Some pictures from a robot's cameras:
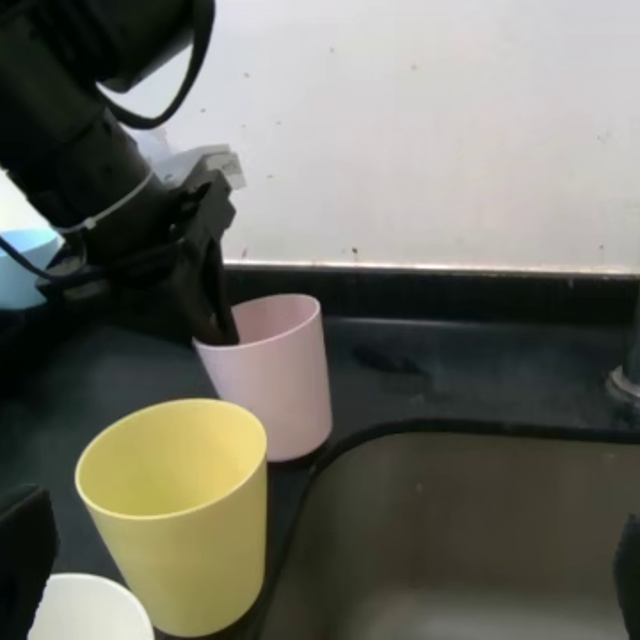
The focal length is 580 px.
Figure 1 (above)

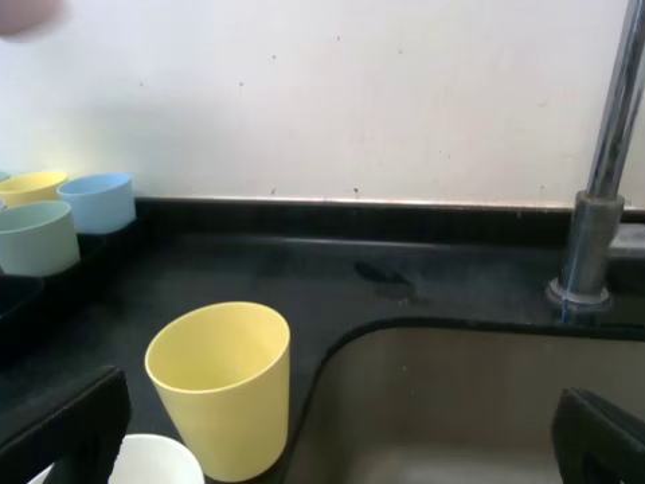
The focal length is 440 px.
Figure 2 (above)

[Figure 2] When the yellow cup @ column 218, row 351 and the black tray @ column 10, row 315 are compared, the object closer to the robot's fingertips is the yellow cup.
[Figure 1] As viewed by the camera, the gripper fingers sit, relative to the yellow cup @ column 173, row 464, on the right.
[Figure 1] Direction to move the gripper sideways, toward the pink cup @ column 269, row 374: left.
